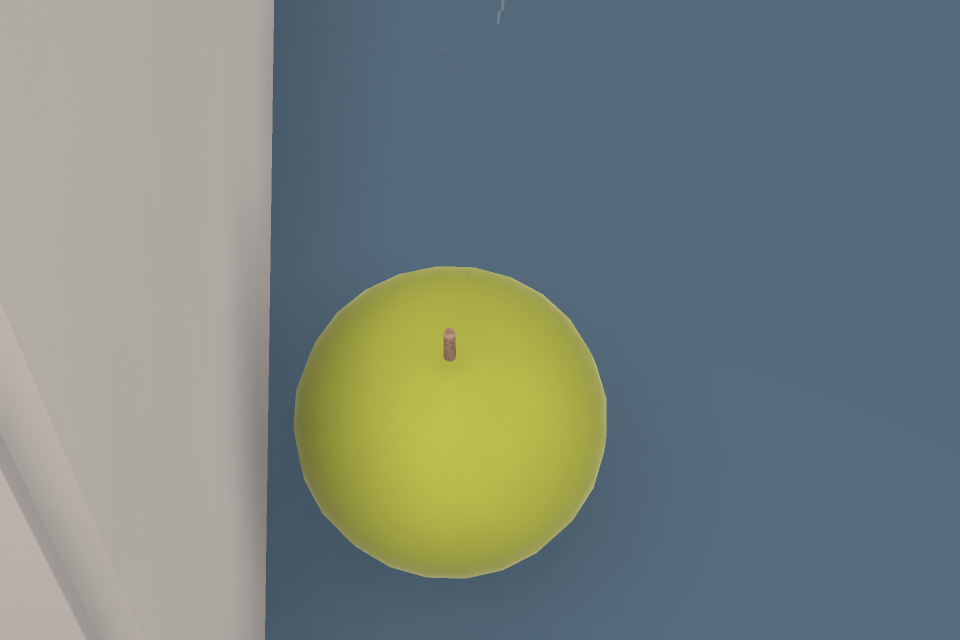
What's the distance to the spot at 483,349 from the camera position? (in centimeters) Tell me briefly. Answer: 41.8 cm, roughly.
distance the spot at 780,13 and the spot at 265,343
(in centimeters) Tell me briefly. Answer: Straight line: 16.7 cm.
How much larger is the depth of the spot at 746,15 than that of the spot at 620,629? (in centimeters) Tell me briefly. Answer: 8.0 cm, approximately.
